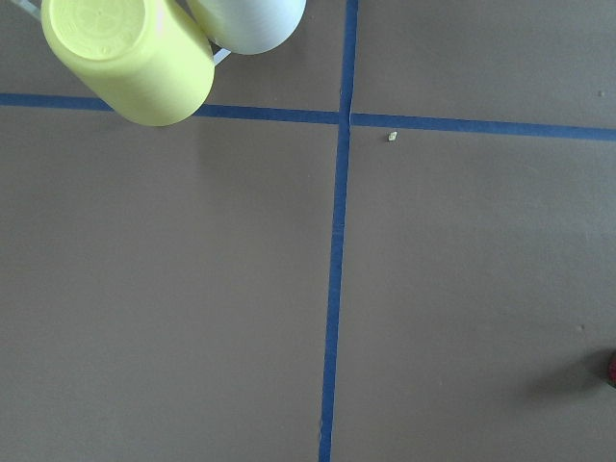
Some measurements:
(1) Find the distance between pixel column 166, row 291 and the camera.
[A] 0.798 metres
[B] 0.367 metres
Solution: [B] 0.367 metres
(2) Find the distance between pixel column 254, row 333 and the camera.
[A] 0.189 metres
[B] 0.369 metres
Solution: [B] 0.369 metres
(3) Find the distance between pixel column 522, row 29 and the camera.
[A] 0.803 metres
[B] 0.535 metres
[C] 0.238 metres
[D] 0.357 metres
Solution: [D] 0.357 metres
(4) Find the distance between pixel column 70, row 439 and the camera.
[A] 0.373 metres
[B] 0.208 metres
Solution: [A] 0.373 metres
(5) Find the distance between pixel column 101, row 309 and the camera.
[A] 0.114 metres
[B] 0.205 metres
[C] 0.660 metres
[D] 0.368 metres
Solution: [D] 0.368 metres
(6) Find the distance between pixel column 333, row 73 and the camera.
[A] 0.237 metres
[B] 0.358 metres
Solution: [B] 0.358 metres
